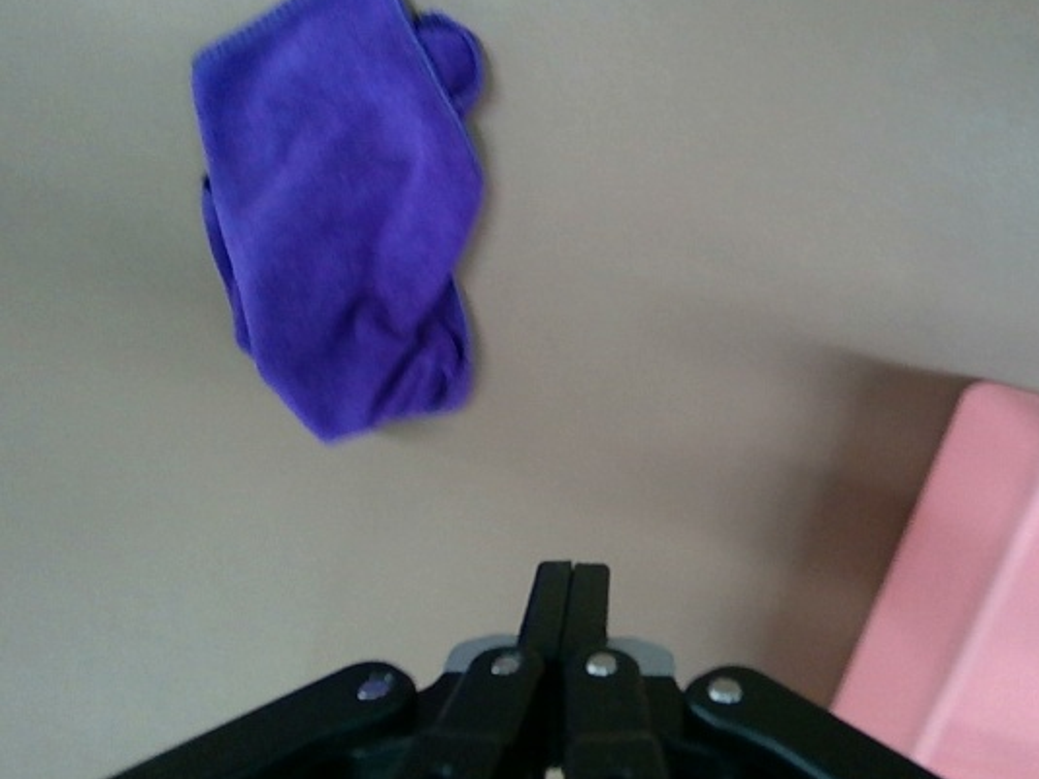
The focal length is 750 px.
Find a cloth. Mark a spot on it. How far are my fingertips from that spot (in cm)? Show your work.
Where the fingertips would meet: at (576, 608), depth ~ 16.4 cm
Cloth: at (342, 185), depth ~ 33.3 cm
Forward = object depth - fingertip depth = 33.3 - 16.4 = 16.9 cm
Right of the fingertips ~ -11.5 cm
Down from the fingertips ~ -12.6 cm
Total distance = sqrt(forward**2 + right**2 + down**2) = sqrt(16.9**2 + (-11.5)**2 + (-12.6)**2) = 24.0 cm
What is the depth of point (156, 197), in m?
0.359
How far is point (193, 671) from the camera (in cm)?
43.4
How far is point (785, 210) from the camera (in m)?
0.345
